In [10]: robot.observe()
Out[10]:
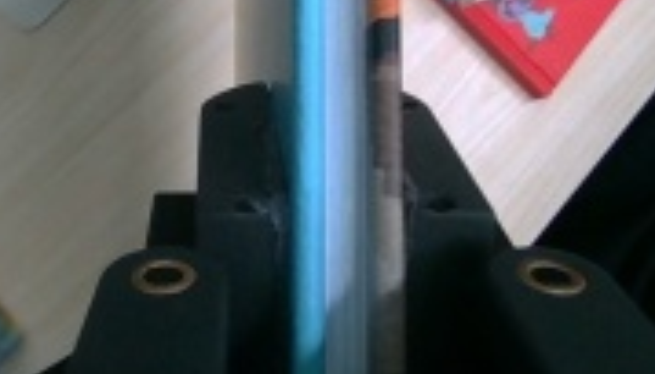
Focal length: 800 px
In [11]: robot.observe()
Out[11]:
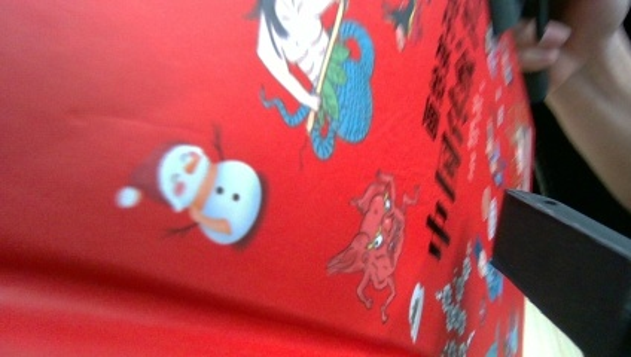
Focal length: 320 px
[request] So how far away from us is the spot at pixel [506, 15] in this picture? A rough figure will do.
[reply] 13 cm.
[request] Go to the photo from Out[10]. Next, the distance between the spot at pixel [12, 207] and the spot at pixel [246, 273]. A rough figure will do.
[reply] 28 cm.
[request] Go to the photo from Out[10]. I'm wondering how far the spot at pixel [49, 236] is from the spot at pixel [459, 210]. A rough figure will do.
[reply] 29 cm.
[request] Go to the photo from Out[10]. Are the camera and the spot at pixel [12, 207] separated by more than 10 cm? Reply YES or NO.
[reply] YES.
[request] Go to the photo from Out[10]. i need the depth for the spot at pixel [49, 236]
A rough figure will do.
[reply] 34 cm.
